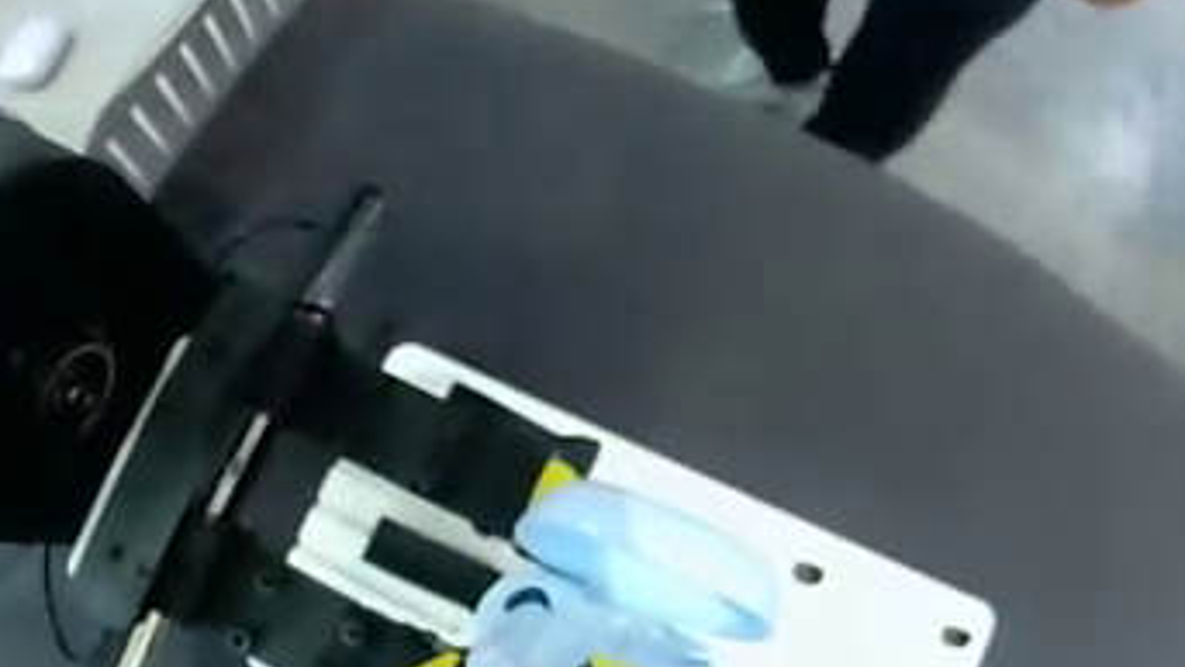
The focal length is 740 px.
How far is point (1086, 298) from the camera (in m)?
0.314
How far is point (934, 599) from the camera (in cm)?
27.9
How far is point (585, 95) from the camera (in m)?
0.339
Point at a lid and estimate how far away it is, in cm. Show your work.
Position in the image: (640, 554)
Opposite edges: (526, 511), (773, 610)
Size in the image = √((773 − 526)² + (610 − 511)²) = 266 px
Real size ≈ 4.5 cm
Distance from the camera = focal length × real size ÷ size in the image = 740 × 4.5 ÷ 266 = 12.5 cm
